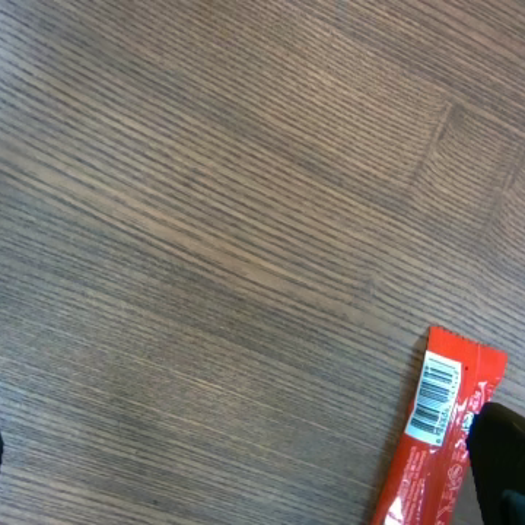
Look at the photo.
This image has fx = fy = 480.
I need to move sideways to line up with the red stick pack at (x=464, y=365), and the move is 3.5 inches to the right.
The approach depth from the fingertips to the red stick pack at (x=464, y=365) is about 3.0 inches.
